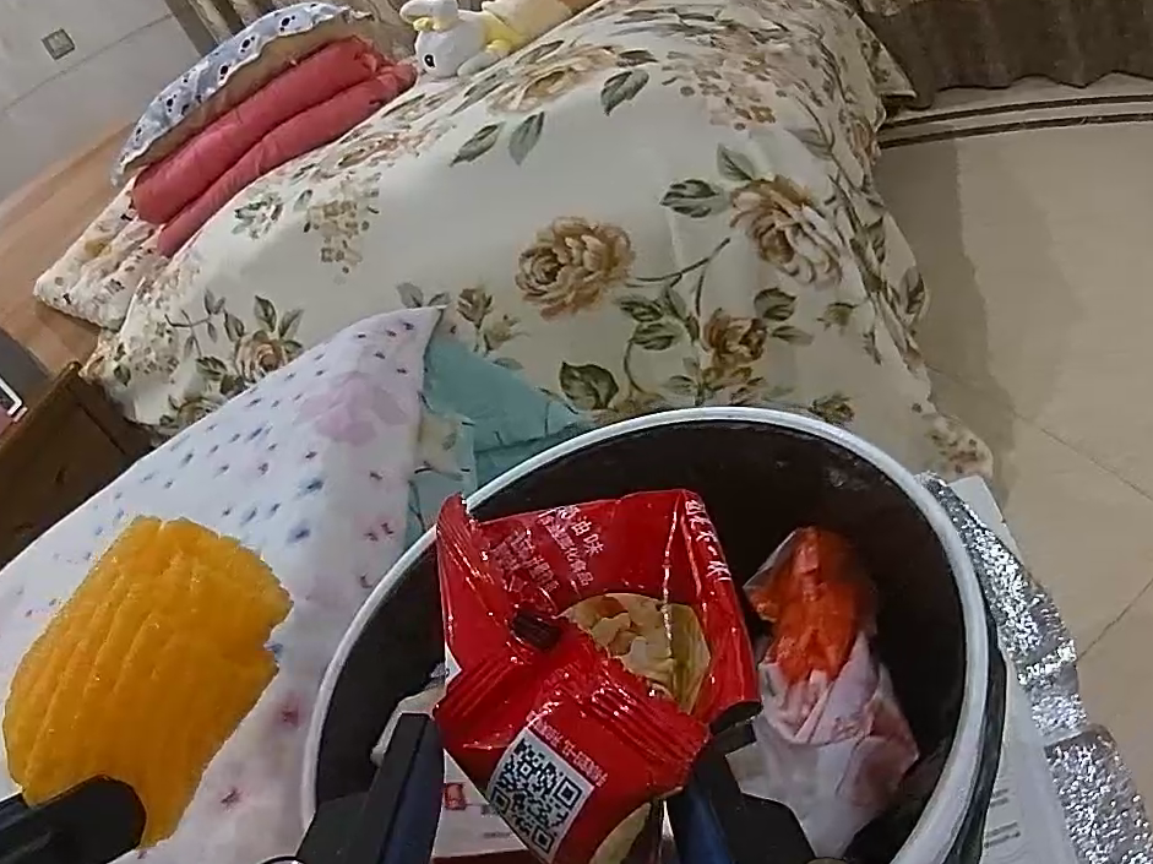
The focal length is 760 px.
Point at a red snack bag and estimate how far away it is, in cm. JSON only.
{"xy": [574, 748], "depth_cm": 10.2}
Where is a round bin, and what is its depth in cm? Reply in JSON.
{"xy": [771, 471], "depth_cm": 24.3}
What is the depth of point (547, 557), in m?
0.13
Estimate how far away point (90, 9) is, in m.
1.56
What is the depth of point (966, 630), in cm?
15.5
